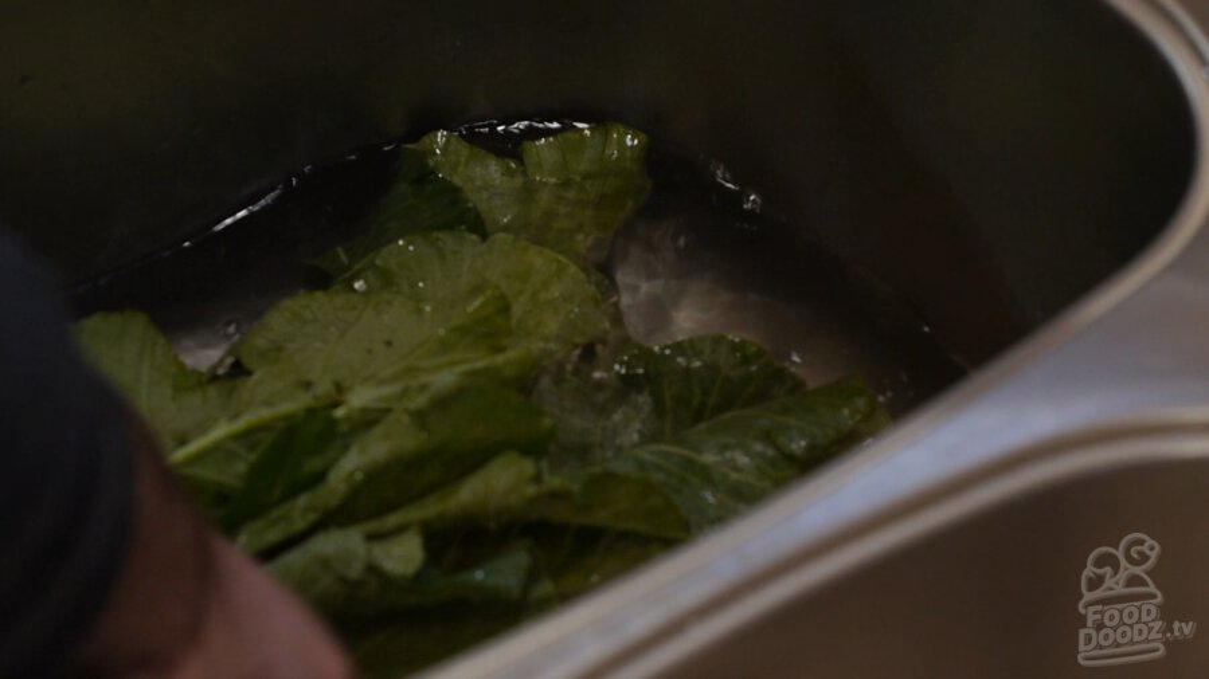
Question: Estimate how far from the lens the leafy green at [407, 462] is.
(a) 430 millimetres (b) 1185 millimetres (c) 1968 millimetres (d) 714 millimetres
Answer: d

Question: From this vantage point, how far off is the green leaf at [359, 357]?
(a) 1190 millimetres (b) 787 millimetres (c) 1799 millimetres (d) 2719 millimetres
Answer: b

